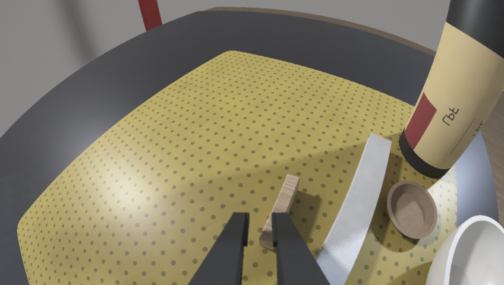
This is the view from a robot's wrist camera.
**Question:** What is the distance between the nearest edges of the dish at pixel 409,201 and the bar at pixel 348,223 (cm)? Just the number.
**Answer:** 0.9

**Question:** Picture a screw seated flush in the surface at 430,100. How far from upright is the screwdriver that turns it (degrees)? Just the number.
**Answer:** 90

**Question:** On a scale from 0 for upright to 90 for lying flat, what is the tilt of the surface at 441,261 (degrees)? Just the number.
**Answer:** 3

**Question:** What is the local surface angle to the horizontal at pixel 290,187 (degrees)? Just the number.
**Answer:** 0

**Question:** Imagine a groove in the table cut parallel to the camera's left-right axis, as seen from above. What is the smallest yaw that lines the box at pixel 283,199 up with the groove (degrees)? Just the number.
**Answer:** 65

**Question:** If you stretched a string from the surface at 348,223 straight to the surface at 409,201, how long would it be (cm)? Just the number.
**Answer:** 6.9

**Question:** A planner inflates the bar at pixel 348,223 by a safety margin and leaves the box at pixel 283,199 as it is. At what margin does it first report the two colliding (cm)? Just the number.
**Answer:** 2.7

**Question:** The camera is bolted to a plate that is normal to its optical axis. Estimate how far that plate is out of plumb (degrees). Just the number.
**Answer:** 47

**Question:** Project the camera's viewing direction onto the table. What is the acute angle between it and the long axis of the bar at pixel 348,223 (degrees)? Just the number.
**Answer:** 39

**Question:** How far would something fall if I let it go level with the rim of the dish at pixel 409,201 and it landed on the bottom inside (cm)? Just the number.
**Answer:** 0.8

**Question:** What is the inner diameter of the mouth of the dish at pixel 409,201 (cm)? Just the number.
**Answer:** 4.4

